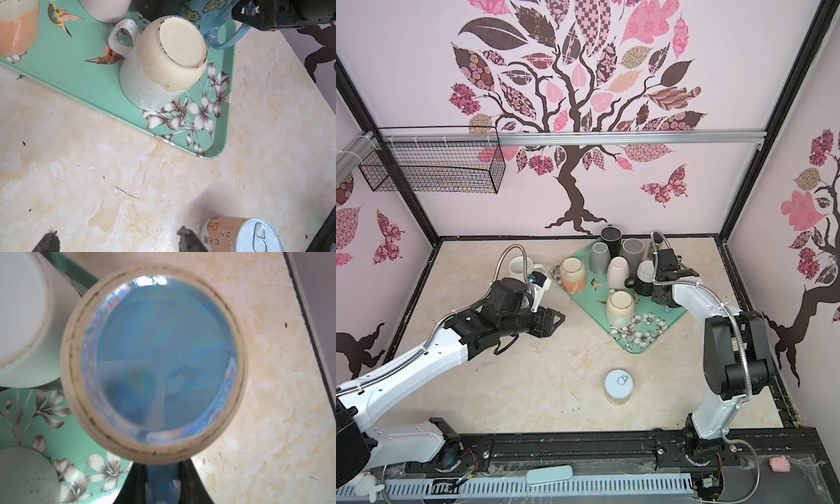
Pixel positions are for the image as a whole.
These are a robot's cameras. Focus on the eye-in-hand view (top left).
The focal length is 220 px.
Question: Report the depth difference of pixel <206, 71> with respect to pixel <131, 213>. Use cm.
Answer: around 13.6 centimetres

Question: Pixel <302, 42> closer than 90 centimetres to the lens? (Y/N)
Answer: Y

Question: Camera-to-pixel <129, 175> range (cm)?
Answer: around 29.0 centimetres

Question: For this image, determine the depth of pixel <53, 155>. Use cm.
Answer: around 24.4 centimetres

